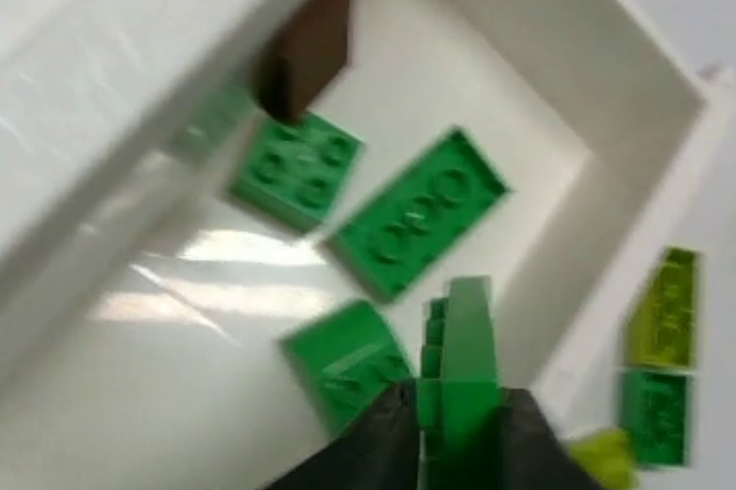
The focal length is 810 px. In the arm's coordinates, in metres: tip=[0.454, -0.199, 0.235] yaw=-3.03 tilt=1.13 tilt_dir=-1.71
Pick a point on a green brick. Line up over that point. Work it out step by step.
Green brick: at (658, 397)
Going straight down, the gripper lands at: (286, 431)
Offset right in the image ≈ 0.208 m
Offset up in the image ≈ 0.024 m
Image right, in the arm's axes = (cos(yaw), sin(yaw)) = (cos(-3.03), sin(-3.03)) = (-0.994, -0.111)
Image up, in the arm's axes = (-sin(yaw), cos(yaw)) = (0.111, -0.994)
Move = offset right × image right + offset up × image up = 0.208 × (-0.994, -0.111) + 0.024 × (0.111, -0.994) = (-0.204, -0.047) m
New position = tip + move = (0.454, -0.199) + (-0.204, -0.047) = (0.250, -0.246) m
Distance to move = √((-0.204)² + (-0.047)²) = 0.209 m
Lined up before moving (within 0.02 m)? 0.209 ≥ 0.02, so no
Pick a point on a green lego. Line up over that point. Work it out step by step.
Green lego: at (447, 191)
Going straight down, the gripper lands at: (286, 431)
Offset right in the image ≈ 0.052 m
Offset up in the image ≈ 0.087 m
Image right, in the arm's axes = (cos(yaw), sin(yaw)) = (cos(-3.03), sin(-3.03)) = (-0.994, -0.111)
Image up, in the arm's axes = (-sin(yaw), cos(yaw)) = (0.111, -0.994)
Move = offset right × image right + offset up × image up = 0.052 × (-0.994, -0.111) + 0.087 × (0.111, -0.994) = (-0.042, -0.092) m
New position = tip + move = (0.454, -0.199) + (-0.042, -0.092) = (0.412, -0.291) m
Distance to move = √((-0.042)² + (-0.092)²) = 0.101 m
Lined up before moving (within 0.02 m)? 0.101 ≥ 0.02, so no
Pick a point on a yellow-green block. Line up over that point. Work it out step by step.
Yellow-green block: at (662, 327)
Going straight down, the gripper lands at: (286, 431)
Offset right in the image ≈ 0.207 m
Offset up in the image ≈ 0.059 m
Image right, in the arm's axes = (cos(yaw), sin(yaw)) = (cos(-3.03), sin(-3.03)) = (-0.994, -0.111)
Image up, in the arm's axes = (-sin(yaw), cos(yaw)) = (0.111, -0.994)
Move = offset right × image right + offset up × image up = 0.207 × (-0.994, -0.111) + 0.059 × (0.111, -0.994) = (-0.199, -0.082) m
New position = tip + move = (0.454, -0.199) + (-0.199, -0.082) = (0.255, -0.281) m
Distance to move = √((-0.199)² + (-0.082)²) = 0.215 m
Lined up before moving (within 0.02 m)? 0.215 ≥ 0.02, so no
